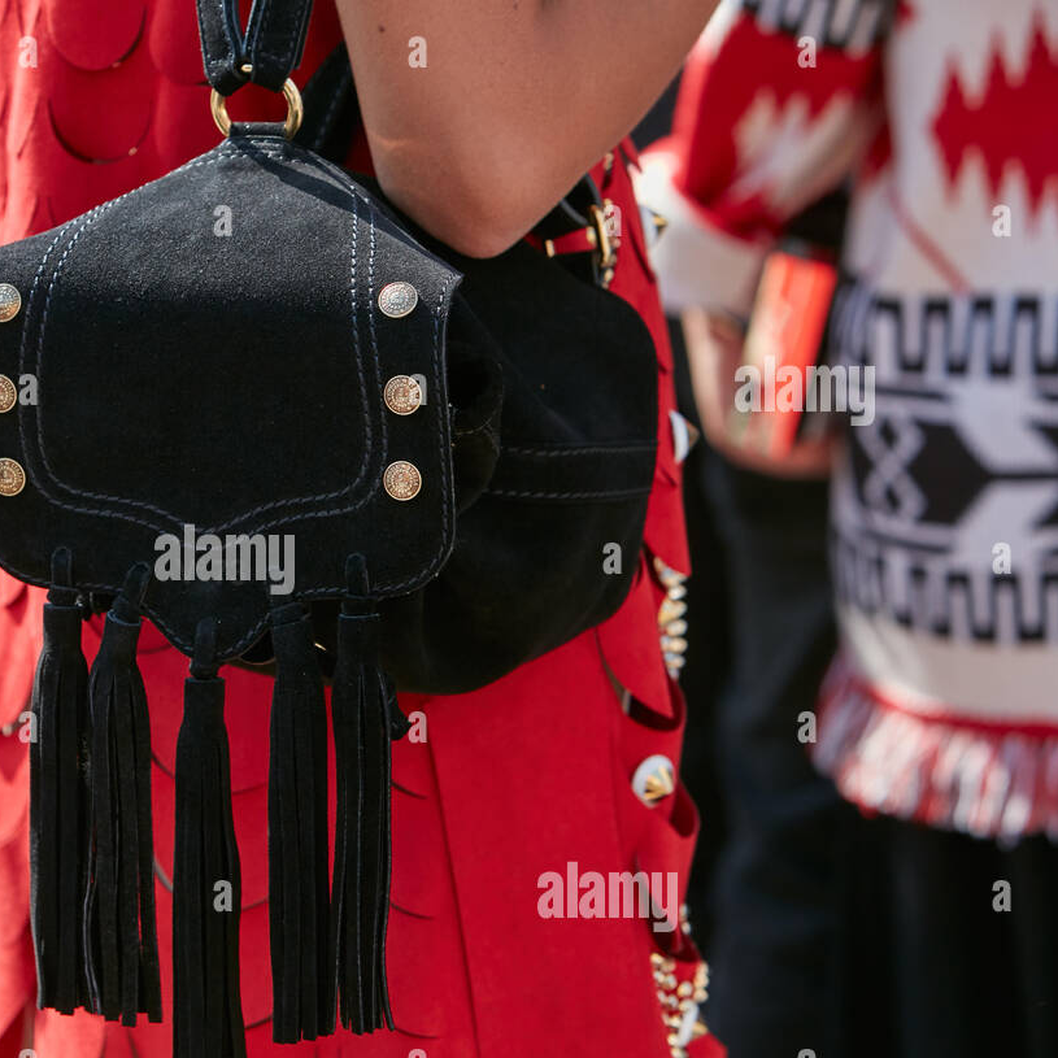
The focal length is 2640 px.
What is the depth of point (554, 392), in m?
0.946
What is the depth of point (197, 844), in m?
0.925
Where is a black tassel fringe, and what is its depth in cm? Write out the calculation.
Pixel: (361, 808)
Endpoints: (361, 557), (361, 1031)
Span in pixels = 1031 − 557 = 474 px
Real span ≈ 16.5 cm
Distance = focal length × real span ÷ span in pixels = 2640 × 16.5 ÷ 474 = 91.9 cm
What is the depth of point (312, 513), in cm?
91.4
